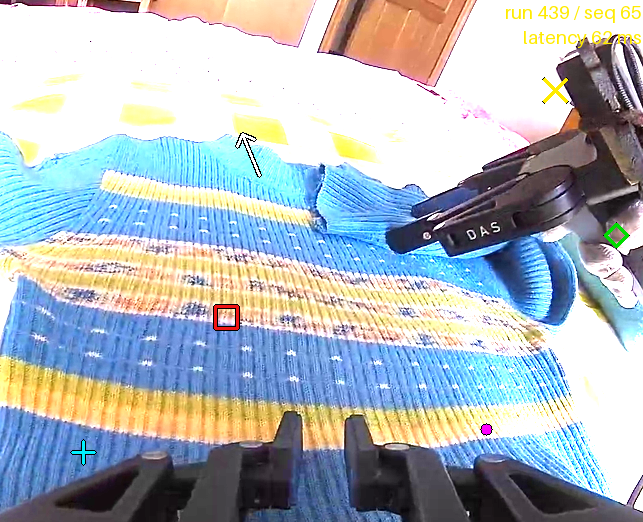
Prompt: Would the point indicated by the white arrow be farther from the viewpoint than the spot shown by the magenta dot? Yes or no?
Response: Yes

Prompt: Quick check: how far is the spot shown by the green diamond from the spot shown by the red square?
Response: It comes to 21.9 cm.

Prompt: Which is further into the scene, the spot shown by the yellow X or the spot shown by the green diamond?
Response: It would be the spot shown by the yellow X.

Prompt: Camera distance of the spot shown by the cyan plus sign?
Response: About 13.9 cm.

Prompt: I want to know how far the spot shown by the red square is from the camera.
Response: About 21.4 cm.

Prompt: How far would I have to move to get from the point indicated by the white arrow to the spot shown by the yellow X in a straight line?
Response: About 246.5 cm.

